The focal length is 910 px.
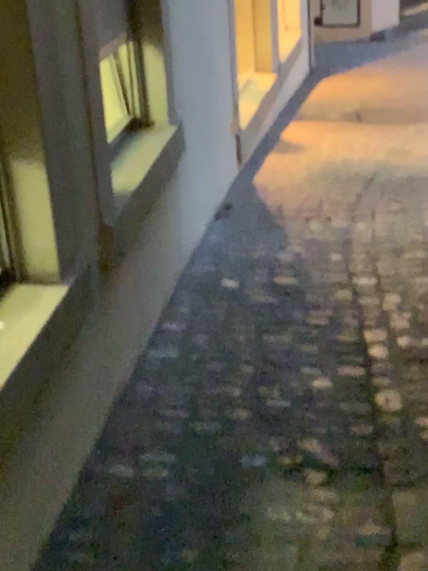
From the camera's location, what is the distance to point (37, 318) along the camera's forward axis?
6.62 ft

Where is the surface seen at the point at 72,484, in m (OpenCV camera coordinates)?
(-0.35, 0.49, 2.33)

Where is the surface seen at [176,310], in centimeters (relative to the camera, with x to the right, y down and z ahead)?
(-14, 9, 341)

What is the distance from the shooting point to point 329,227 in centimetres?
437

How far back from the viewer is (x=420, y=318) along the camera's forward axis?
130 inches

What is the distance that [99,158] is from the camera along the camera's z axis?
8.22 ft

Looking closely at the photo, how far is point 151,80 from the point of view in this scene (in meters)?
3.27

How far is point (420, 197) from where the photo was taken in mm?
4816

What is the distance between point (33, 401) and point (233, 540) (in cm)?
55

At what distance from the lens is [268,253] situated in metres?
4.01

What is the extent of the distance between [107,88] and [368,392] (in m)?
1.21

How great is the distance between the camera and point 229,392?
281 cm

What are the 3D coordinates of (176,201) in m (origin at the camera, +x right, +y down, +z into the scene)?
(-0.15, -0.34, 3.67)

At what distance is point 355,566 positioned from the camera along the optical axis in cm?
204
